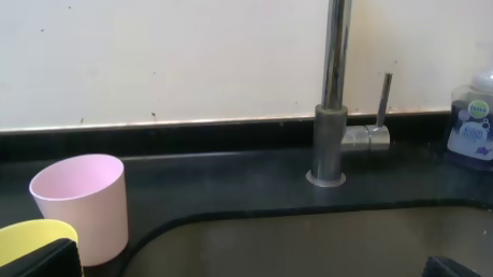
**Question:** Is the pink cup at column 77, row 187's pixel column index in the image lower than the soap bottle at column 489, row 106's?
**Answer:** yes

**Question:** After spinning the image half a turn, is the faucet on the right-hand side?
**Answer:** no

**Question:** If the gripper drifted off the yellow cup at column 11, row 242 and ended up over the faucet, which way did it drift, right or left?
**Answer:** right

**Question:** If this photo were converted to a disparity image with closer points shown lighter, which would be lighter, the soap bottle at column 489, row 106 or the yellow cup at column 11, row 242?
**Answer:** the yellow cup

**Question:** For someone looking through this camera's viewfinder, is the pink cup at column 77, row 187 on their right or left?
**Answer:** left

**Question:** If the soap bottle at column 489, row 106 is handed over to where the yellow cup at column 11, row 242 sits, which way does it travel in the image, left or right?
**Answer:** left

